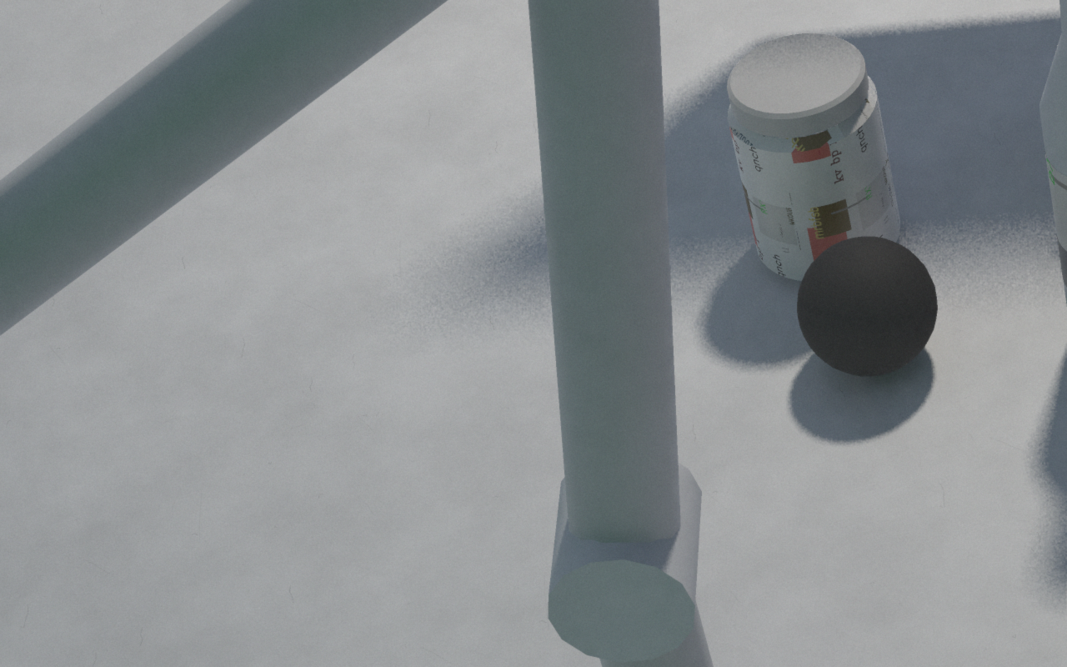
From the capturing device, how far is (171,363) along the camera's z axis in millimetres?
1553

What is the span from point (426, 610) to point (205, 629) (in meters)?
0.108

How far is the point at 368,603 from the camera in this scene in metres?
1.385

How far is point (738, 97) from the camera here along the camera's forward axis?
143.4cm

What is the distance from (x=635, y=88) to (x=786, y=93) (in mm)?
464

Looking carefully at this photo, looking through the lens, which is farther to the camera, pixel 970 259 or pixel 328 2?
pixel 970 259

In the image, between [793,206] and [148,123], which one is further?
[793,206]

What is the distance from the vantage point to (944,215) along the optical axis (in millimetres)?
1504

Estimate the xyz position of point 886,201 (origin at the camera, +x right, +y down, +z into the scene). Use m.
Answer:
(0.175, -0.065, 1.468)

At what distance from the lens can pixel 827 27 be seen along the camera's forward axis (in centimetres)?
164.9

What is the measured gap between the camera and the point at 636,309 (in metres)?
1.034

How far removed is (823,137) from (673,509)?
361 millimetres

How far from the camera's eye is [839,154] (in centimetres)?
142.9

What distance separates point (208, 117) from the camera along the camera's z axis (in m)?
0.971

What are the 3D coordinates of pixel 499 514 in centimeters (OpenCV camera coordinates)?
(-1.6, 8.6, 141.1)

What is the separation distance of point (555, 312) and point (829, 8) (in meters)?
0.656

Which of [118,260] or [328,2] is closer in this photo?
[328,2]

